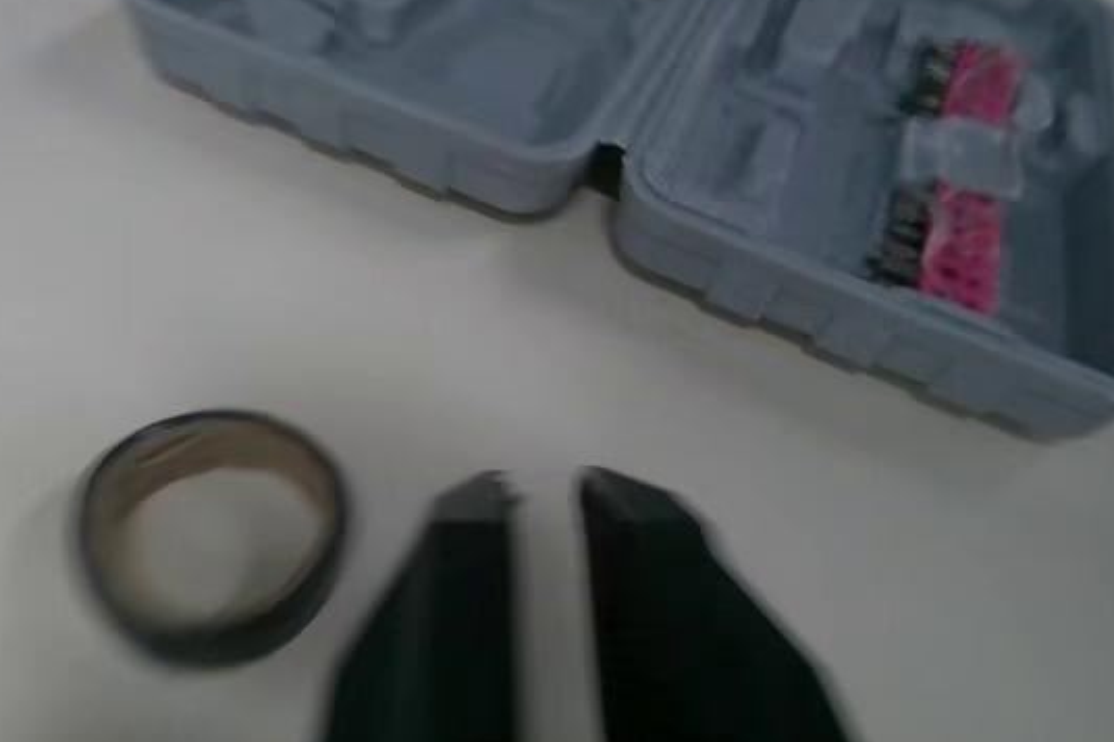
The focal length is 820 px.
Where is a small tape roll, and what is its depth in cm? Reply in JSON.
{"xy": [173, 449], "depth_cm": 14.1}
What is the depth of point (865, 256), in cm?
19.8
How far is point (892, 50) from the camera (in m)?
0.255
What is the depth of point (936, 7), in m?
0.273
